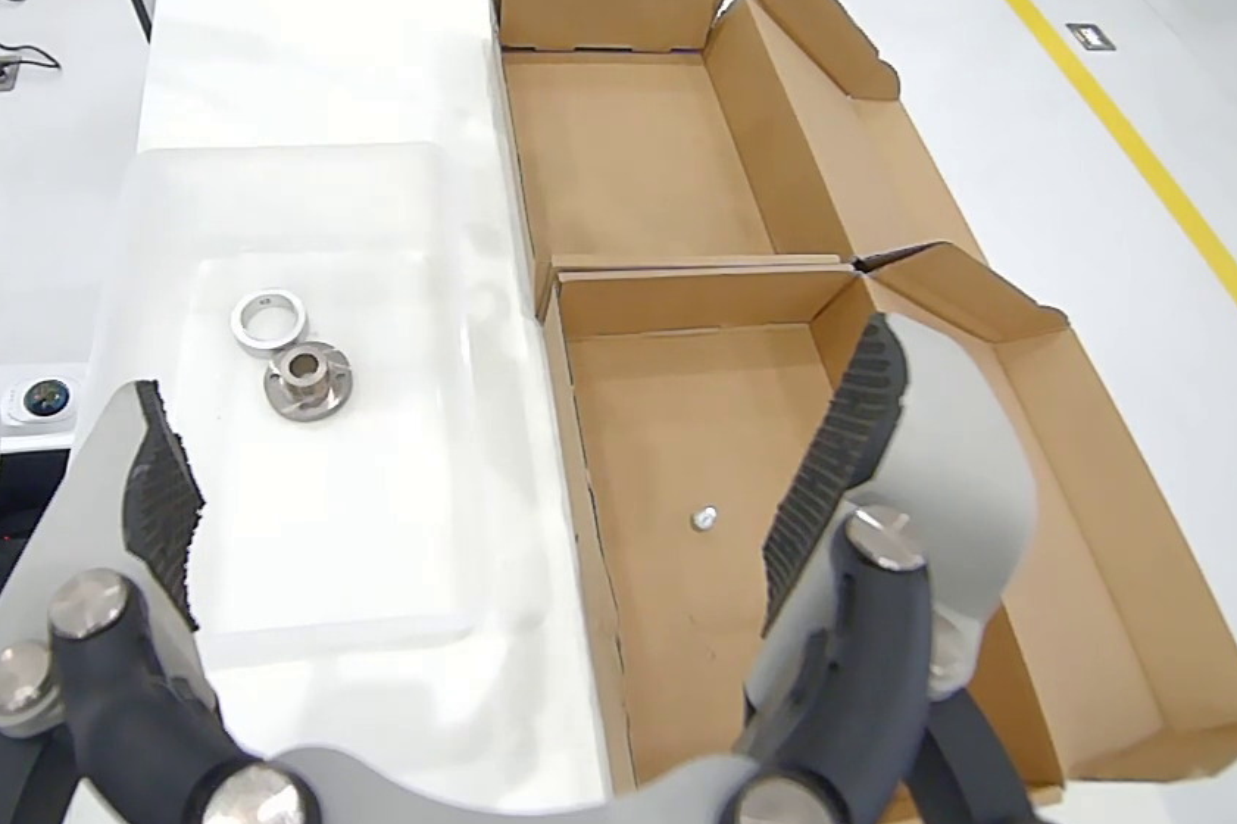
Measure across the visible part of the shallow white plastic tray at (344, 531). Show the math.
True size ≈ 30.6 cm
Opposite edges: (254, 148), (300, 655)
Size in pixels = √((300 − 254)² + (655 − 148)²) = 509 px
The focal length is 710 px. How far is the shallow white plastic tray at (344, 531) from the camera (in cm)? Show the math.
Depth = focal length × true size / size in pixels = 710 × 30.6 / 509 = 42.7 cm
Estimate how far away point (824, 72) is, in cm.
72.8
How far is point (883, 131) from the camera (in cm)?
73.6
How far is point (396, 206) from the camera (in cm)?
53.9
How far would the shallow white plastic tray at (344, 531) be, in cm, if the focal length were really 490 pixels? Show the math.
Depth = focal length × true size / size in pixels = 490 × 30.6 / 509 = 29.5 cm
